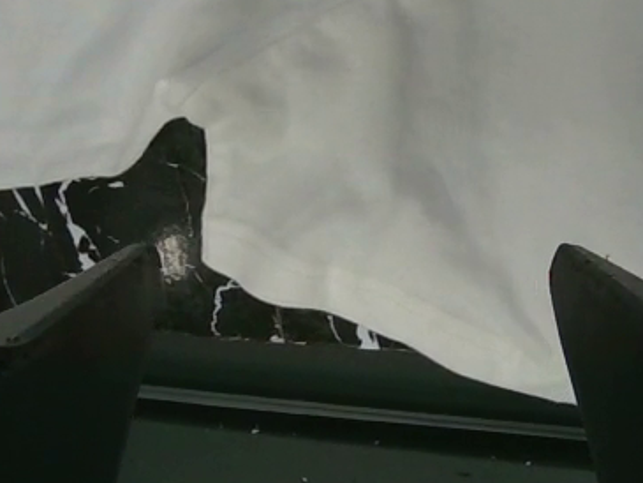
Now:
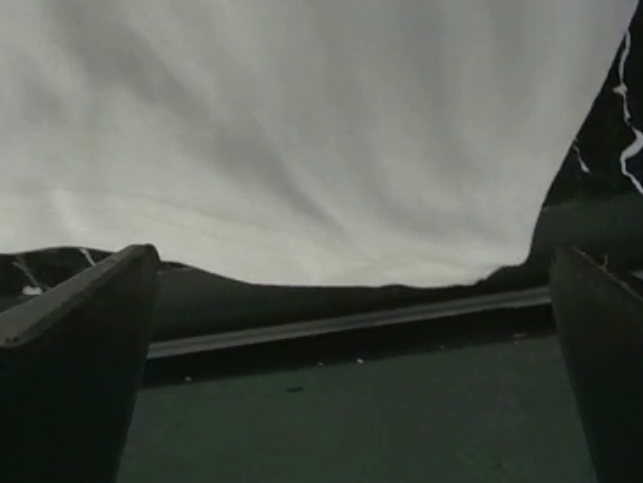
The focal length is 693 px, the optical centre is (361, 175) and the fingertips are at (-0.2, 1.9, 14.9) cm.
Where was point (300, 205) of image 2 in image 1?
[519, 319]
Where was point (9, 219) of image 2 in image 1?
[291, 280]
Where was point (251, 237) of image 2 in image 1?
[468, 335]
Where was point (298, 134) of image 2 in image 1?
[532, 264]
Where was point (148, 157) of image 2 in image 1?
[412, 257]
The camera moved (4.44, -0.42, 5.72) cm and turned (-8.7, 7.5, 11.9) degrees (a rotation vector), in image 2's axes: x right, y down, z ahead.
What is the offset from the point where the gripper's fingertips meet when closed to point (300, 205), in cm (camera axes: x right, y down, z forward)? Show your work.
Same point in image 1: (519, 319)
Lens distortion: small
Without the rotation = (519, 319) rotated by (8.7, -7.5, -11.9) degrees = (439, 186)
Parallax in x = 439 - 300 = 139 px
Pixels from centre = 439 - 361 = 78 px
Depth = (focal length * move right - pixels from centre * move ahead) / parallax = (693 * 4.44 - 78 * 5.72) / 139 = (3076.92 - 446.16) / 139 = 2630.76 / 139 = 18.9 cm
Right of the camera = (x - centre x) * depth / focal length = (300 - 361) * 18.9 / 693 = -1.7 cm
Down from the camera = (y - centre y) * depth / focal length = (205 - 175) * 18.9 / 693 = 0.8 cm
From the fingertips = (right, down, depth) - fingertips = (-1.7, 0.8, 18.9) - (-0.2, 1.9, 14.9) = (-1.5, -1.1, 4.0) cm
Is that point where the fingertips would close? no
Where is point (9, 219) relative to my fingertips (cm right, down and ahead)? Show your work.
Same point in image 1: (291, 280)
Lens distortion: small
Without the rotation = (291, 280) rotated by (8.7, -7.5, -11.9) degrees = (212, 197)
Parallax in x = 212 - 9 = 203 px
Pixels from centre = 212 - 361 = -149 px
Depth = (focal length * move right - pixels from centre * move ahead) / parallax = (693 * 4.44 - (-149) * 5.72) / 203 = (3076.92 - (-852.28)) / 203 = 3929.2 / 203 = 19.4 cm
Right of the camera = (x - centre x) * depth / focal length = (9 - 361) * 19.4 / 693 = -9.9 cm
Down from the camera = (y - centre y) * depth / focal length = (219 - 175) * 19.4 / 693 = 1.2 cm
From the fingertips = (right, down, depth) - fingertips = (-9.9, 1.2, 19.4) - (-0.2, 1.9, 14.9) = (-9.7, -0.7, 4.5) cm
Is that point where the fingertips would close? no
